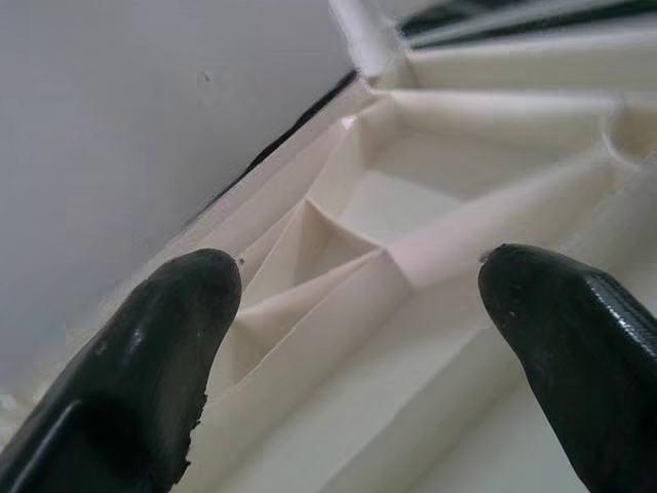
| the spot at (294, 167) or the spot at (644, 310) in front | spot at (644, 310) |
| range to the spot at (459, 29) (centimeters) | 40.4 |
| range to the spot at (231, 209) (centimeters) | 33.9 |
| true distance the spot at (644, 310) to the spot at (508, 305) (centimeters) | 2.9 |
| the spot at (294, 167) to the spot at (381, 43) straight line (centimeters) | 13.5 |
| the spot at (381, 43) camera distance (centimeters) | 35.2 |
